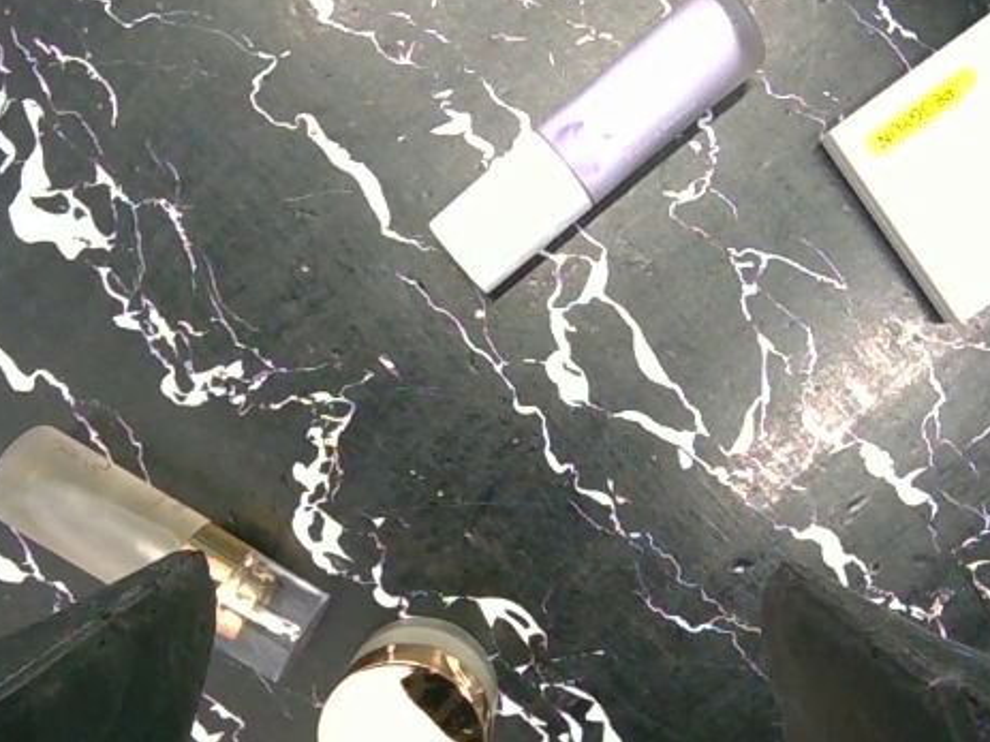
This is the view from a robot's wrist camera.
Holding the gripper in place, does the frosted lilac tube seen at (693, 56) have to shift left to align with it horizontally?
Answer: Yes
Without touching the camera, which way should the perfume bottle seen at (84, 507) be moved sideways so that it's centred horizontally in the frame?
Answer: Right
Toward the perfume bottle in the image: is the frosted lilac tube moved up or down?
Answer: Down
